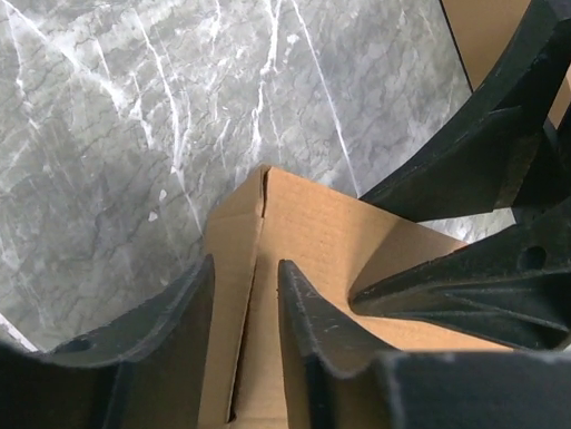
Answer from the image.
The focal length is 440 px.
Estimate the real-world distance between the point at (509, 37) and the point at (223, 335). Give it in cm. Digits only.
29.6
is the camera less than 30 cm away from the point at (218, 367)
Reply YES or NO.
YES
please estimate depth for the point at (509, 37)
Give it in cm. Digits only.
31.7
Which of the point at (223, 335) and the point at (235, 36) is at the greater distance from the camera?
point at (235, 36)
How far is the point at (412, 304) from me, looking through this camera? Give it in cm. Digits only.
17.4
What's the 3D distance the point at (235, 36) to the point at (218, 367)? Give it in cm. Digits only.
16.4
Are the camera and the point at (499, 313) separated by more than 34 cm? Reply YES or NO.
NO
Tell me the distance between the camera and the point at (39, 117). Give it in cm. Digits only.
16.7
